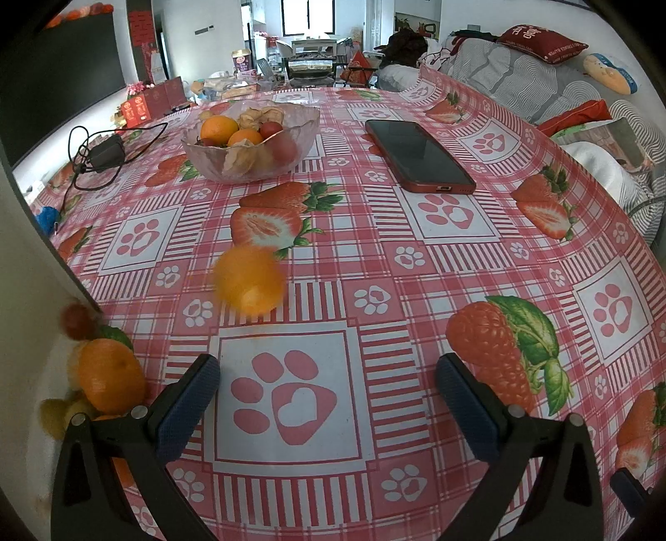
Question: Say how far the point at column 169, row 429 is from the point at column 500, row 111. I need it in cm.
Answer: 40.7 cm

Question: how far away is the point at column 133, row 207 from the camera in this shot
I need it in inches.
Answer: 7.7 in

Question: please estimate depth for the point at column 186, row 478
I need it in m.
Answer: 0.077 m

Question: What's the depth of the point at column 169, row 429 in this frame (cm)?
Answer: 6.1 cm

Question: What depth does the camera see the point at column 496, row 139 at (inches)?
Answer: 9.1 in

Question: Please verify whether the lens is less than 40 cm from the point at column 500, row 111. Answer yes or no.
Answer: Yes

